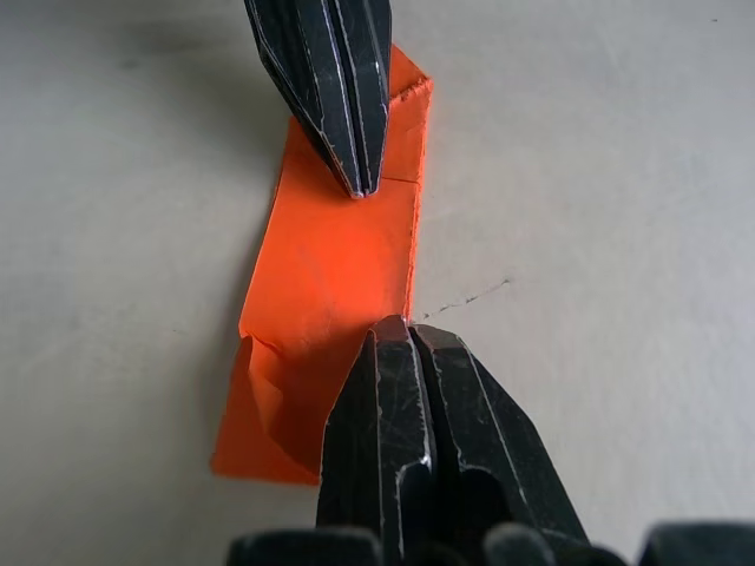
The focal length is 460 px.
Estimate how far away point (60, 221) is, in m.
0.113
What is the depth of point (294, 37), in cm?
10.4
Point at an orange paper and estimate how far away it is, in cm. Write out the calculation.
Location: (334, 271)
Edges: (260, 248), (412, 288)
Size in pixels = √((412 − 260)² + (288 − 248)²) = 157 px
Real size ≈ 3.9 cm
Distance from the camera = focal length × real size / size in pixels = 460 × 3.9 / 157 = 11.4 cm
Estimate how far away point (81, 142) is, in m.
0.122
